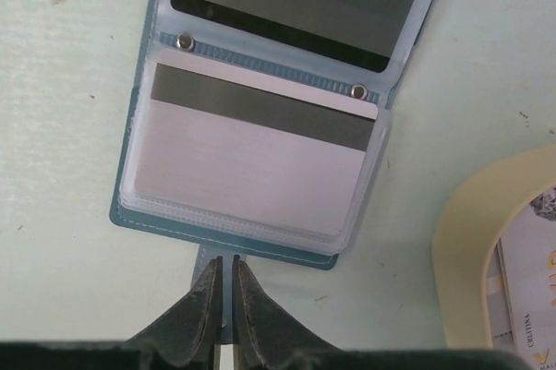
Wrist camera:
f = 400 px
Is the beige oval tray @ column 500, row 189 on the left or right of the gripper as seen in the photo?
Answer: right
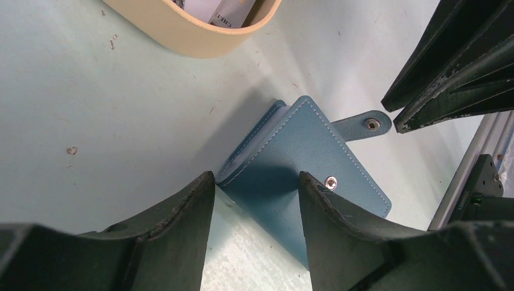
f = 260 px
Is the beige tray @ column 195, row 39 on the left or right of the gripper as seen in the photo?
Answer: left
